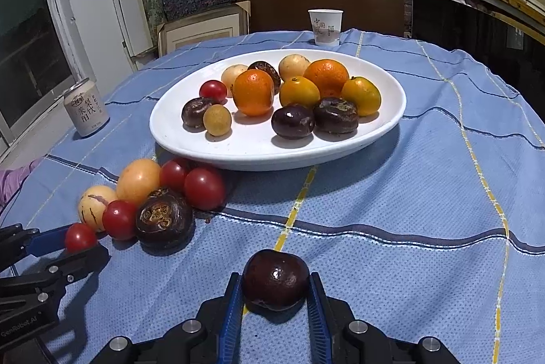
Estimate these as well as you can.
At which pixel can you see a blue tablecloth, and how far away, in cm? (415, 201), 16 cm
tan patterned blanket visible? no
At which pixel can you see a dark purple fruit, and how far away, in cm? (275, 279), 11 cm
